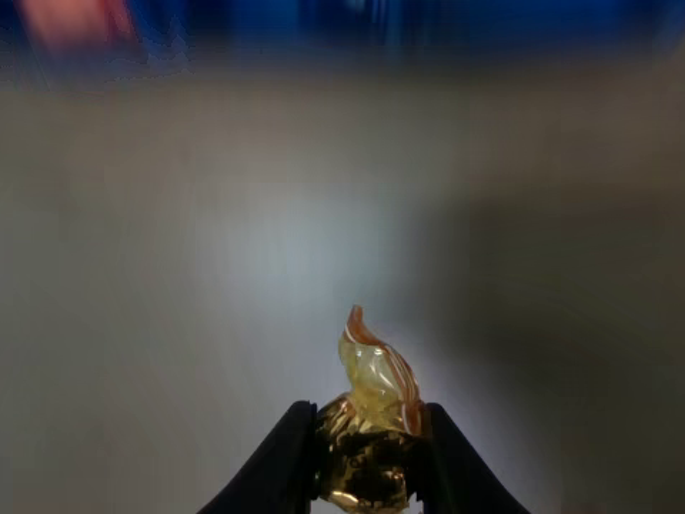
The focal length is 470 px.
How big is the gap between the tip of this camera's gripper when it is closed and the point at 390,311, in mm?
121

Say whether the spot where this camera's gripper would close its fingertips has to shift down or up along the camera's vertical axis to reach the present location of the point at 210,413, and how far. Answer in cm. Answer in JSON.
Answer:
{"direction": "down", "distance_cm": 4.6}

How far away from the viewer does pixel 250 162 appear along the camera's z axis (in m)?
0.231

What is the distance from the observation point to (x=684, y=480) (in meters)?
0.195

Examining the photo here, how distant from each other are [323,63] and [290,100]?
0.92 inches

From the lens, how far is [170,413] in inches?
9.39

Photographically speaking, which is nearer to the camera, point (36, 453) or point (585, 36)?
point (585, 36)

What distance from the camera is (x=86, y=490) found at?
0.810 feet

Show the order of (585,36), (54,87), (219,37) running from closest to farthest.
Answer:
(585,36)
(219,37)
(54,87)

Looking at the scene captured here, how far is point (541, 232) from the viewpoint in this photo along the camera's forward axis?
207 mm

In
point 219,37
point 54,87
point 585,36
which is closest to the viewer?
point 585,36

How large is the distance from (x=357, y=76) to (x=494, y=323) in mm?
132

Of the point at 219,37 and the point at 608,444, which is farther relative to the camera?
the point at 219,37

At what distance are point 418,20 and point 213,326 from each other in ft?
0.563

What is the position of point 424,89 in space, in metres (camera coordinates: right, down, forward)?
(0.039, -0.078, 0.216)

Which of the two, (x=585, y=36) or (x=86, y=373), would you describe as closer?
(x=585, y=36)

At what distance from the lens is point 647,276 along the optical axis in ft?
0.650

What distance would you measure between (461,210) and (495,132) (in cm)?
3.9

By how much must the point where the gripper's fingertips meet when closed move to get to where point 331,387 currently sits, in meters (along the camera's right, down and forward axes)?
(-0.012, 0.031, 0.125)

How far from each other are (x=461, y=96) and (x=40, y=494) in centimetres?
29.2

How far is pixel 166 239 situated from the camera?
239mm

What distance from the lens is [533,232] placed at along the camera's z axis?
0.207m

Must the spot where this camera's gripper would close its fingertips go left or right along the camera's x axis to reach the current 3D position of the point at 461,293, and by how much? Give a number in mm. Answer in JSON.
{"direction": "right", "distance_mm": 48}

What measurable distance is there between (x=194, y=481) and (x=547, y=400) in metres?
0.176

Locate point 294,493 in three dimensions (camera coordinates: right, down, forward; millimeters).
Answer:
(-6, 31, 61)

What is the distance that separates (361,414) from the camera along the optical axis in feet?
0.284

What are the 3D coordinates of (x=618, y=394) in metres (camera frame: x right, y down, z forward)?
(0.124, 0.062, 0.200)
